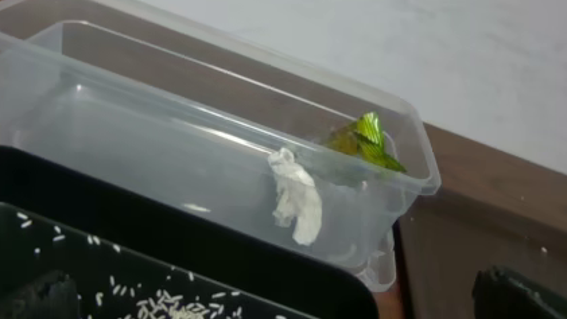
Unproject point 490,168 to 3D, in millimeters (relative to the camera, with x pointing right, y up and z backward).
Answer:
(268, -12, -570)

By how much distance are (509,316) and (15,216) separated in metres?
0.286

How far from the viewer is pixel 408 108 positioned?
14.33 inches

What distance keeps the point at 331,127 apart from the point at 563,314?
32.7 centimetres

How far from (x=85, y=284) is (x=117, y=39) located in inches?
8.43

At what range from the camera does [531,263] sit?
42.6 centimetres

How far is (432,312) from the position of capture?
0.334m

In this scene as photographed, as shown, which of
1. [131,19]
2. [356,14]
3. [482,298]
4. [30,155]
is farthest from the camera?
[356,14]

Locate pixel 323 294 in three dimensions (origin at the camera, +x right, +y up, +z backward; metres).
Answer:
(0.025, -0.085, -0.283)

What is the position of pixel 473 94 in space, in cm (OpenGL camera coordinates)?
(25.5, 8.7, -58.9)

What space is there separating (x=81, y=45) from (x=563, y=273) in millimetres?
495

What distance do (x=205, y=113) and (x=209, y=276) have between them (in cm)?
10.7

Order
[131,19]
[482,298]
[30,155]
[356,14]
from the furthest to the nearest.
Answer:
1. [356,14]
2. [131,19]
3. [30,155]
4. [482,298]

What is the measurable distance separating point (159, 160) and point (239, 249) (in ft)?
0.260

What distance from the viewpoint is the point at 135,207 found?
10.73 inches

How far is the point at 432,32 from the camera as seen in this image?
1.811 feet

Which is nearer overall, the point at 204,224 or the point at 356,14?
the point at 204,224

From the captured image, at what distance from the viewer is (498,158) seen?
1.992 ft

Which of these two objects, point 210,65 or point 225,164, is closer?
point 225,164

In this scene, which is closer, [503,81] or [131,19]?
[131,19]

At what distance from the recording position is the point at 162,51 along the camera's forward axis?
1.237ft

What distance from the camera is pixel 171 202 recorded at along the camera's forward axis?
0.311 meters

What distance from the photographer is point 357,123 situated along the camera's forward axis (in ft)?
0.914
